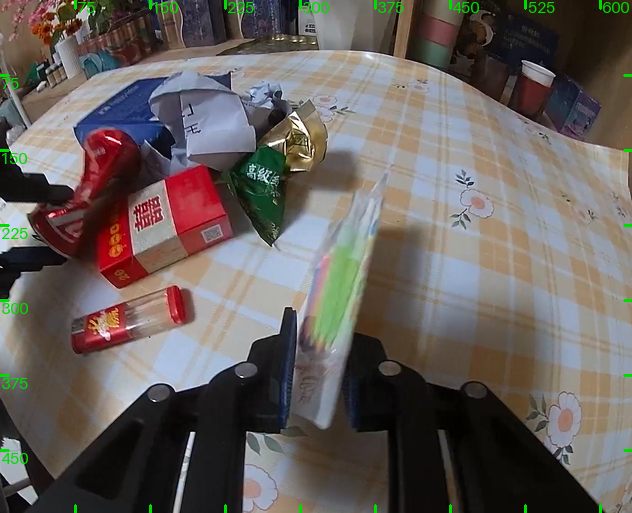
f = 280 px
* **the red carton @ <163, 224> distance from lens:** 0.149 meters
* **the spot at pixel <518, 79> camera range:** 0.315 meters
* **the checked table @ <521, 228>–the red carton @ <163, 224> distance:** 0.261 meters
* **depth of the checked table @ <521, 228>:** 0.186 meters
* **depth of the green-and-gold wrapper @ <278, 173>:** 0.168 meters
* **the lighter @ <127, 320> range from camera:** 0.131 meters
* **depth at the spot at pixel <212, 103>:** 0.169 meters
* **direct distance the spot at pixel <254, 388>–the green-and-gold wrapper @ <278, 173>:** 0.129 meters
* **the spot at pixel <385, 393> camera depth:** 0.074 meters
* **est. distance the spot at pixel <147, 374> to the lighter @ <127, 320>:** 0.032 meters
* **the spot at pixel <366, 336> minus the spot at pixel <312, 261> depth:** -0.068 meters
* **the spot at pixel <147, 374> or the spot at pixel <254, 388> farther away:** the spot at pixel <147, 374>
